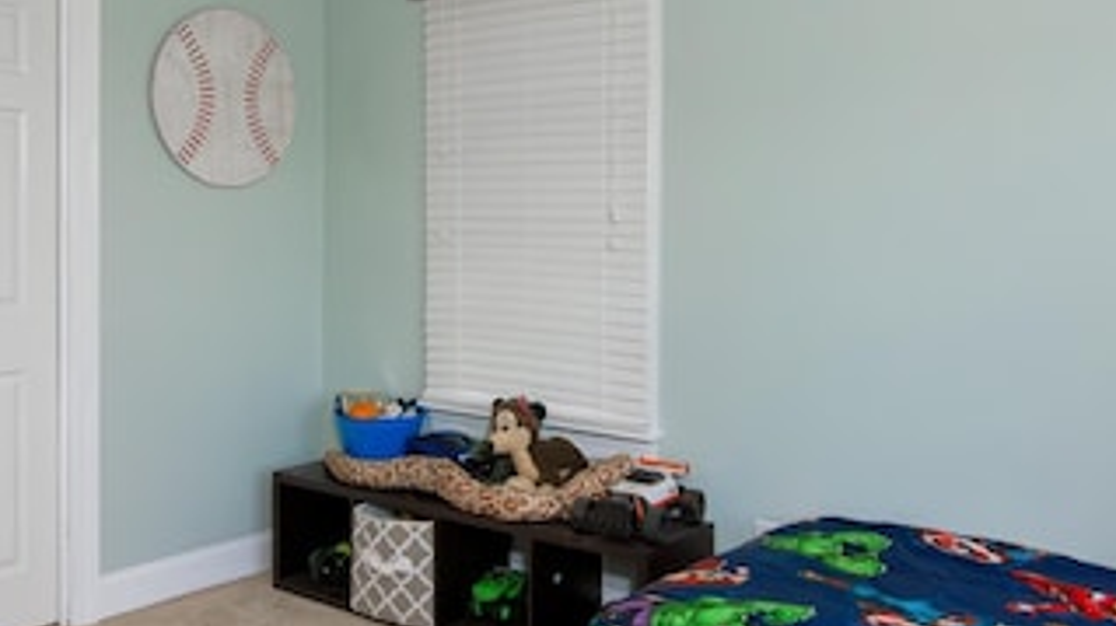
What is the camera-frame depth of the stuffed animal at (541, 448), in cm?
361.7
